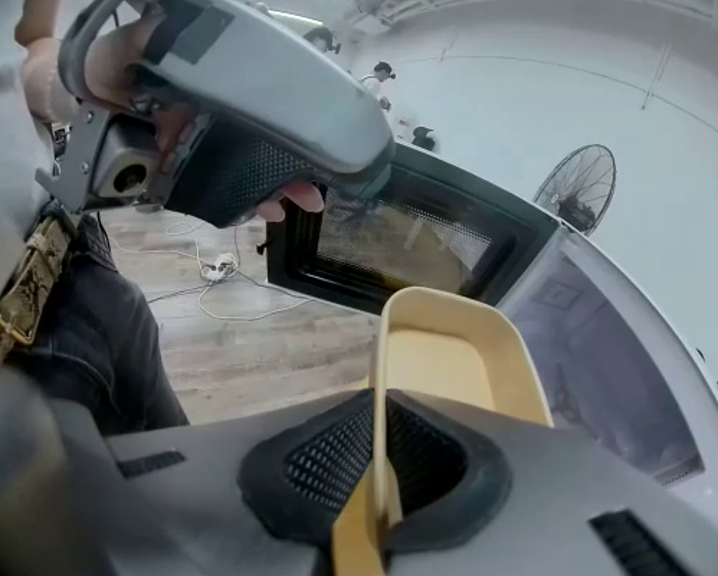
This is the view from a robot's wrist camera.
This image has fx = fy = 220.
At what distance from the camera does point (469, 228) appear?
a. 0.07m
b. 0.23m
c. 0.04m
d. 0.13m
b.
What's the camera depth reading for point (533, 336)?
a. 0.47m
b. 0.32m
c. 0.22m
b.
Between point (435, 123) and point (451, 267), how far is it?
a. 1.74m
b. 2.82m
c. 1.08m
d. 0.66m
b.
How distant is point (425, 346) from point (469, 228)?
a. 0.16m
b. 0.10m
a.
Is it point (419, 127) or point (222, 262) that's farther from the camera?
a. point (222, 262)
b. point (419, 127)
b.
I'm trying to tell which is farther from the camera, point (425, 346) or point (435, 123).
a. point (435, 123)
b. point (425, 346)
a.
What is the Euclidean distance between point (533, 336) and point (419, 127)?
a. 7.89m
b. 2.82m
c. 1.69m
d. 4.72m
b.
